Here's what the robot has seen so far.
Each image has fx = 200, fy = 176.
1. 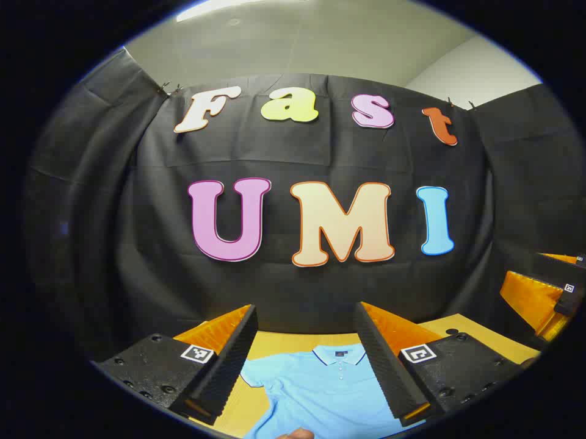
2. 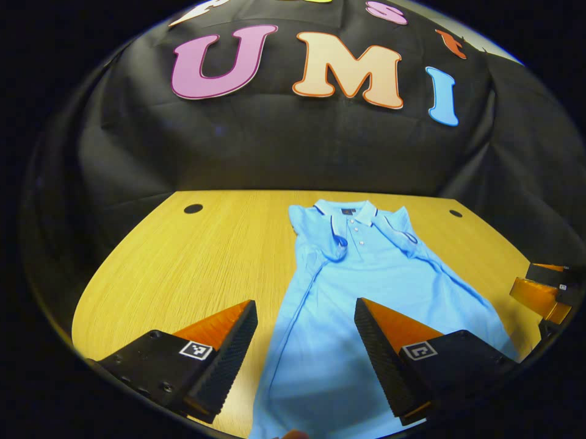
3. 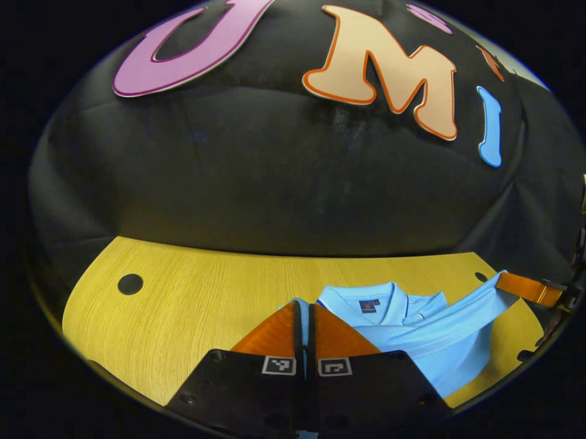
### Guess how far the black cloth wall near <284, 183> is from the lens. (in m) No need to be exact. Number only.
0.28

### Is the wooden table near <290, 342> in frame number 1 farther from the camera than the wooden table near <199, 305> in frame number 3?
yes

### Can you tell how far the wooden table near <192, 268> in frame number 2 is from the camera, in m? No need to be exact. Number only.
0.28

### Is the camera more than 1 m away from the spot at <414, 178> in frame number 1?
no

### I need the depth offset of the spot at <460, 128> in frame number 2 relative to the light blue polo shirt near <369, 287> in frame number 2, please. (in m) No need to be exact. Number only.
0.19

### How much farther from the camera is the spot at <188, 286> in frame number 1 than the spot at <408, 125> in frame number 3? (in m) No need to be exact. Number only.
0.37

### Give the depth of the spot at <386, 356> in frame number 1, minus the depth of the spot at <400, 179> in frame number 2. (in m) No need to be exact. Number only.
-0.51

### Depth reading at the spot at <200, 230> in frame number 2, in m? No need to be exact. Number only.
0.38

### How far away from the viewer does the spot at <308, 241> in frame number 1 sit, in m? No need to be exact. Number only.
0.59

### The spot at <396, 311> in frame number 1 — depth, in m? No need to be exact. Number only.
0.55

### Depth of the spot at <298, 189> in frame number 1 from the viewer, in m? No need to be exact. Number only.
0.62

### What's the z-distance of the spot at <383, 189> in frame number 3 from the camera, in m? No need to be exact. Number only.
0.30

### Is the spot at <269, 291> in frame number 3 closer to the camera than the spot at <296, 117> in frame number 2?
yes

